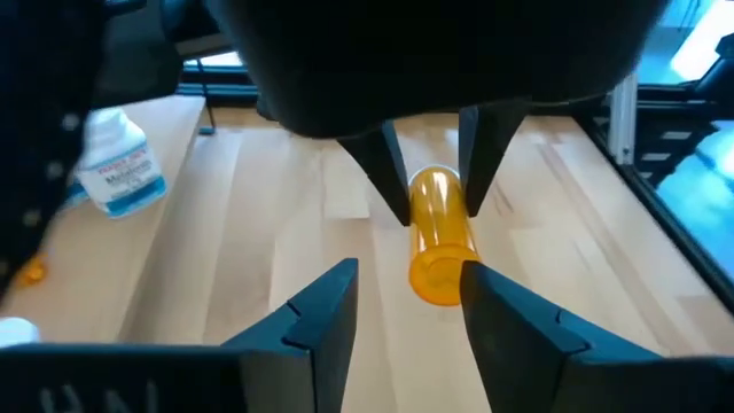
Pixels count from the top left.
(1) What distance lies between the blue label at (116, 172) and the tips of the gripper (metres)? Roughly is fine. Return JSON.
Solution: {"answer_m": 0.26}
